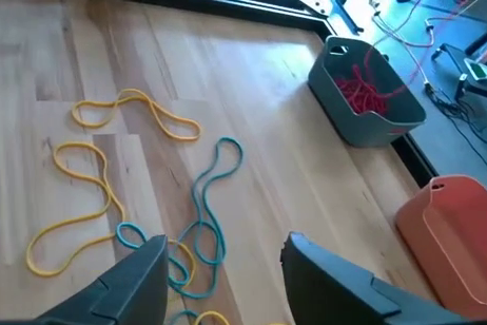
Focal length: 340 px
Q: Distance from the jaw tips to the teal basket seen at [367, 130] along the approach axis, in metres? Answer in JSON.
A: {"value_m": 0.316}
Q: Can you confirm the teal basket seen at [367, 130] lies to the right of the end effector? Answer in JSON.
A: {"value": true}
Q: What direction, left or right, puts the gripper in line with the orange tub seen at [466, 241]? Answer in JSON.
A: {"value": "right"}
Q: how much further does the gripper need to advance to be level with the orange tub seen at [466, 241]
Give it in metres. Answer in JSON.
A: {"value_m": 0.258}
